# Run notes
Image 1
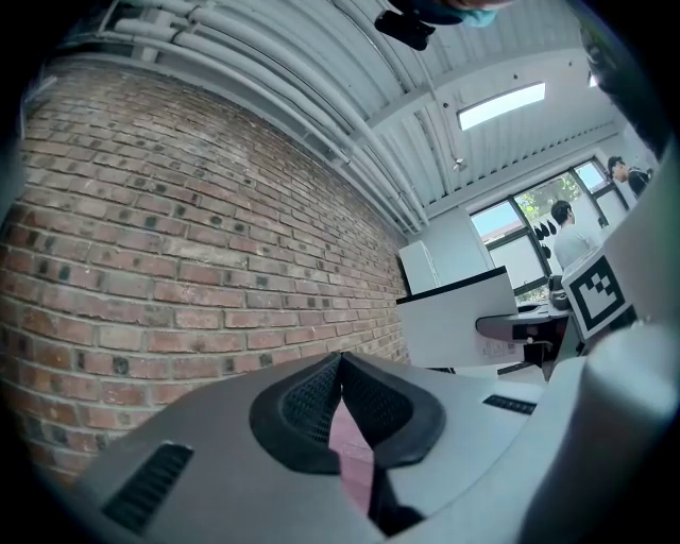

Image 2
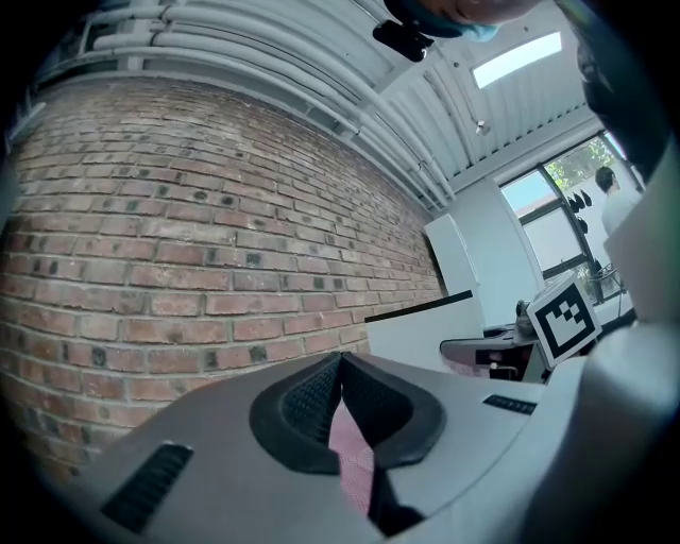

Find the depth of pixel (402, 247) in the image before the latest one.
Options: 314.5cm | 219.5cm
219.5cm
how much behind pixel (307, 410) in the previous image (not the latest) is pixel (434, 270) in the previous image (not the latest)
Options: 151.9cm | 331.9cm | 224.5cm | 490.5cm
151.9cm
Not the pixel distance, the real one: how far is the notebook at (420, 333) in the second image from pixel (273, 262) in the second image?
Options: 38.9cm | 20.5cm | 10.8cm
38.9cm
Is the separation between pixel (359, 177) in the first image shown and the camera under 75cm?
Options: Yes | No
No
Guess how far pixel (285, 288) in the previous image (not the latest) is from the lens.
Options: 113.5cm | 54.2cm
54.2cm
